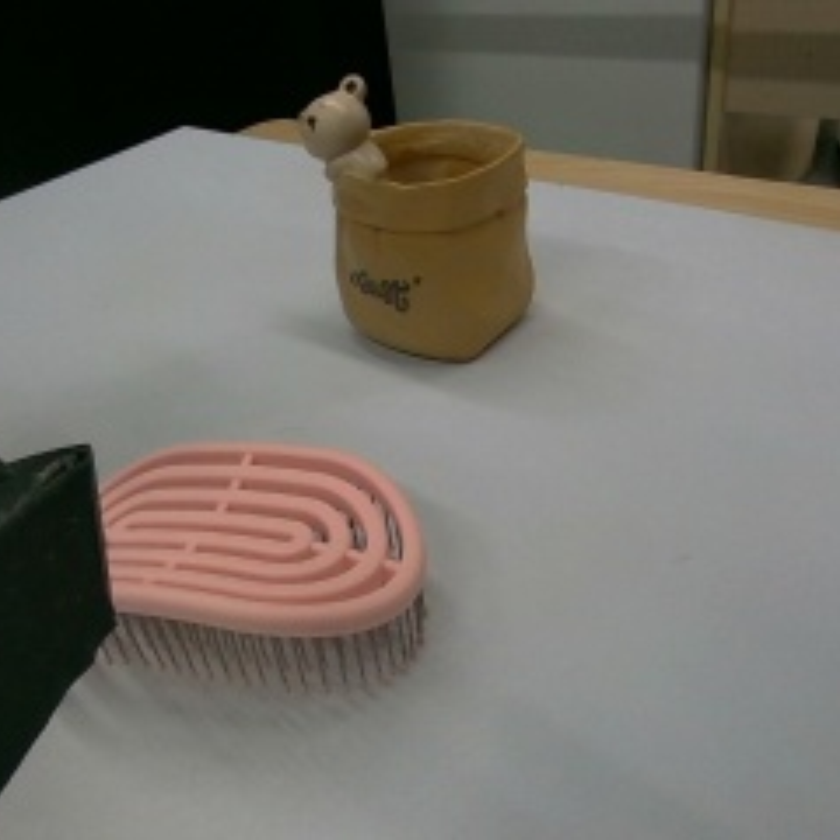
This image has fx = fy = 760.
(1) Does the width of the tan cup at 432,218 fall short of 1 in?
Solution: no
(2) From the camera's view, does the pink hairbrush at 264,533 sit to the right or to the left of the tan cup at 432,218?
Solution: left
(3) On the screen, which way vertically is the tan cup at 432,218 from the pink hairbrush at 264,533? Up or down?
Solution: up
